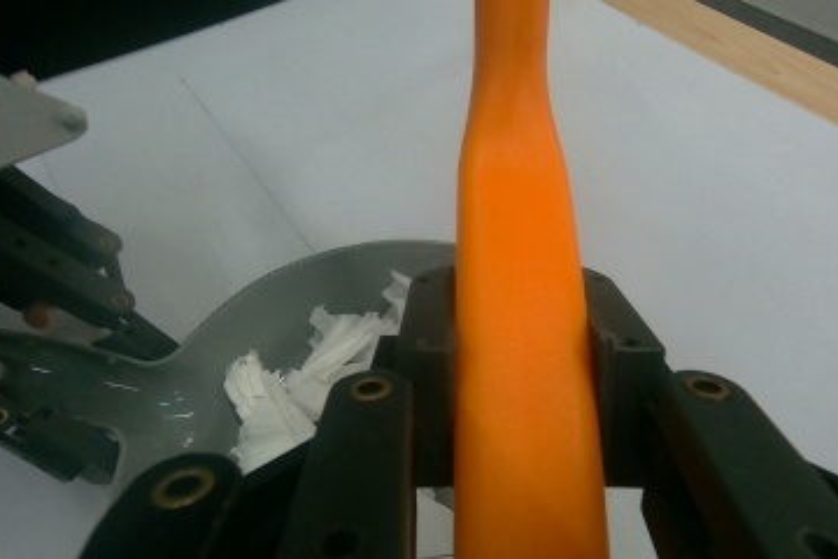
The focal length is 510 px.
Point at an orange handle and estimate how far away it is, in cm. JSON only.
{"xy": [529, 471], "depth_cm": 7.4}
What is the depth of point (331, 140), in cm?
30.6
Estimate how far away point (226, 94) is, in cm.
33.3
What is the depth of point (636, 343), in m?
0.078
